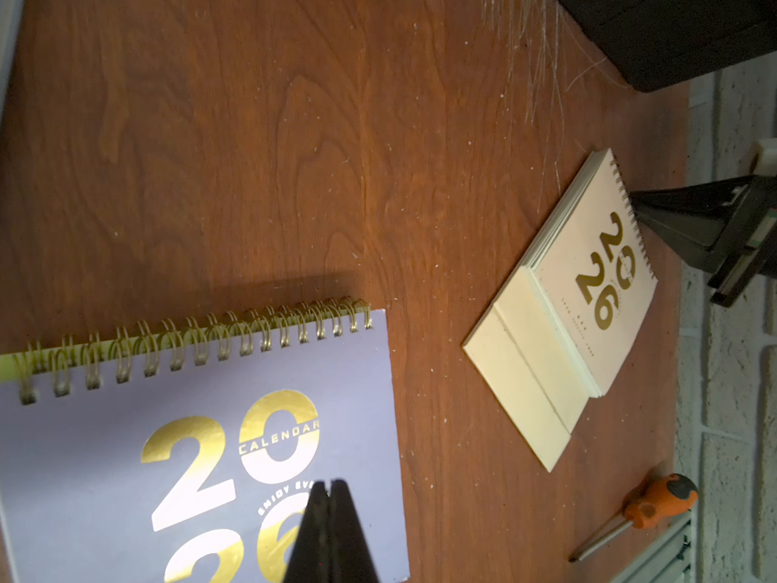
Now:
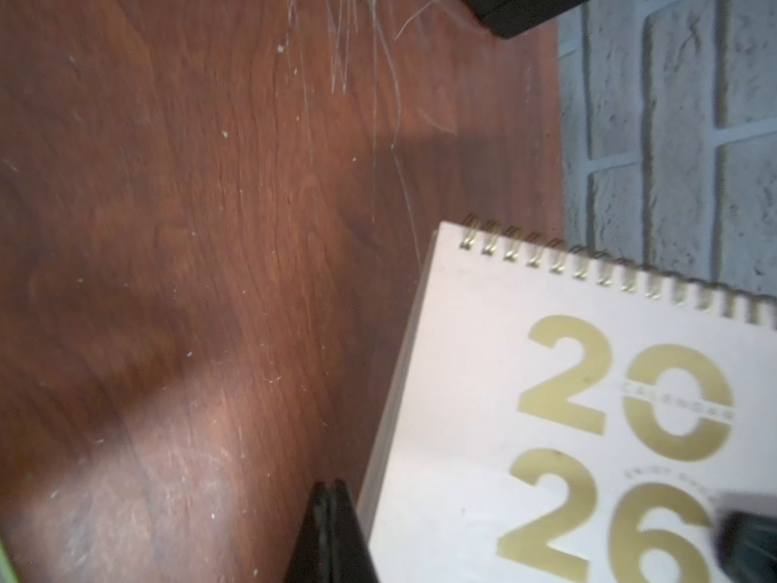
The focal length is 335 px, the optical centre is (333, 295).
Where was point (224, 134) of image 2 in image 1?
[469, 143]
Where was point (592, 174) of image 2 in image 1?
hidden
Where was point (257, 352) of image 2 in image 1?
[466, 277]
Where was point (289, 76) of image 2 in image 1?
[504, 112]
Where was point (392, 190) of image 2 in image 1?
[552, 193]
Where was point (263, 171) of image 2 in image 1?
[484, 167]
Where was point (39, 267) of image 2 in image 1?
[391, 198]
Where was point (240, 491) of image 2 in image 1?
[447, 360]
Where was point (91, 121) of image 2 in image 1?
[419, 129]
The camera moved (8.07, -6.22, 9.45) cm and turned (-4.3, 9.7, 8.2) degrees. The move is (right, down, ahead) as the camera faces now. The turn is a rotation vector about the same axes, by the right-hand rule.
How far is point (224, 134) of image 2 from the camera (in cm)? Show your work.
Match in image 1: (469, 143)
Lens distortion: small, but non-square pixels can throw off triangulation
Depth by eye ~ 13.3 cm
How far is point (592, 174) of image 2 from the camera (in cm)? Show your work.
Match in image 1: hidden, so can't triangulate
Depth by eye ~ 35.7 cm
